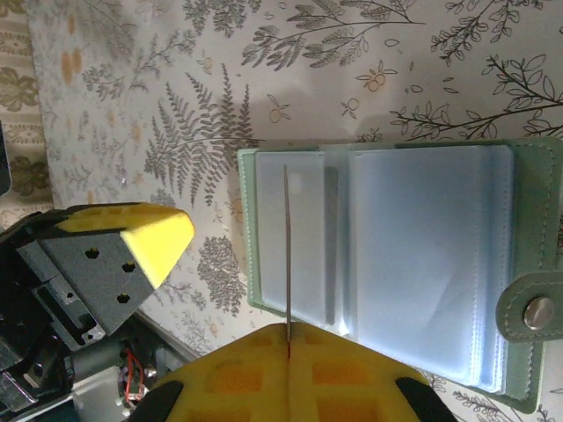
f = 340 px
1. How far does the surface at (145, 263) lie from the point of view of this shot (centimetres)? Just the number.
17
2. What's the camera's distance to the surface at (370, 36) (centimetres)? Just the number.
15
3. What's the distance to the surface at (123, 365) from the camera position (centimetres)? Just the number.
41
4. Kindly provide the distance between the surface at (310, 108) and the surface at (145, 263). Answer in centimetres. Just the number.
12
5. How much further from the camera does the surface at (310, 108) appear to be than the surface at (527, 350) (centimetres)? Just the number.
5
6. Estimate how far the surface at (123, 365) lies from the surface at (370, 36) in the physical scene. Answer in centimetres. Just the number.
43
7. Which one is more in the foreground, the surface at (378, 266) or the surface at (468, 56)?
surface at (468, 56)
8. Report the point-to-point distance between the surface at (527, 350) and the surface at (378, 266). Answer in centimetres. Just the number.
6
